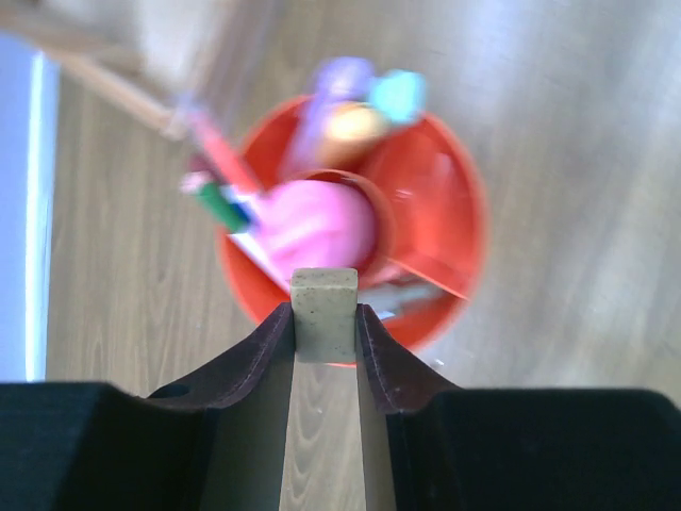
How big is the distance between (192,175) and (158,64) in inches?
7.45

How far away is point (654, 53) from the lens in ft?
0.797

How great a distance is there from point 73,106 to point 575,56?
1.370 ft

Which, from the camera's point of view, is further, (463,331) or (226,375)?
(463,331)

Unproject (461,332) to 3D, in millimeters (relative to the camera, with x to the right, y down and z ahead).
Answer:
(87, 53, 307)

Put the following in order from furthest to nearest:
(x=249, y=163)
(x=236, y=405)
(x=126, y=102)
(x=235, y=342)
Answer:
(x=235, y=342) > (x=126, y=102) > (x=249, y=163) > (x=236, y=405)

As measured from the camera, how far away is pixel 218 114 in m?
0.314

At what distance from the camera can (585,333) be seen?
28.0 cm

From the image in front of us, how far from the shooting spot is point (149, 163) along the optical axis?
370mm

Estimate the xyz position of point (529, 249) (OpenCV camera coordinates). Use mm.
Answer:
(127, -7, 283)

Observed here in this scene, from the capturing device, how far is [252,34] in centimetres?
29.7

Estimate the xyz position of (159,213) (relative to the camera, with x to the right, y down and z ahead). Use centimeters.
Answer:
(-16.7, -4.3, 37.5)

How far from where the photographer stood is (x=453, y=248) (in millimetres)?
249

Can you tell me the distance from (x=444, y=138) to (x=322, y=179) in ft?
0.207

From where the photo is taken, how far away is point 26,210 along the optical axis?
0.422 m

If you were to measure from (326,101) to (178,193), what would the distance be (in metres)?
0.225

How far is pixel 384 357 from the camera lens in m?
0.095

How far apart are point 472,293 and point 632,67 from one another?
169mm

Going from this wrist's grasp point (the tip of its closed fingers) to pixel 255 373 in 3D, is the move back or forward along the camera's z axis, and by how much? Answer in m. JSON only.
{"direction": "back", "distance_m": 0.063}

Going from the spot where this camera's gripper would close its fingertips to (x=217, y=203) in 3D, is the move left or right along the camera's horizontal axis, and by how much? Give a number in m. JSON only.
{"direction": "left", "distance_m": 0.058}

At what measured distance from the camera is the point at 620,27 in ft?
0.807

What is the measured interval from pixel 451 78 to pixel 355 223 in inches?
6.72

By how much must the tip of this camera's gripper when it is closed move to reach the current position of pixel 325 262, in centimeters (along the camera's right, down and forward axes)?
(-0.1, -1.8, 1.4)

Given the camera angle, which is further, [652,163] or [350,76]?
[652,163]

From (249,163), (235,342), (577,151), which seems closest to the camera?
(249,163)

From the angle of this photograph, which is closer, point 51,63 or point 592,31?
point 592,31

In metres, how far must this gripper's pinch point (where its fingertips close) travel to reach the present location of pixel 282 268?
0.031
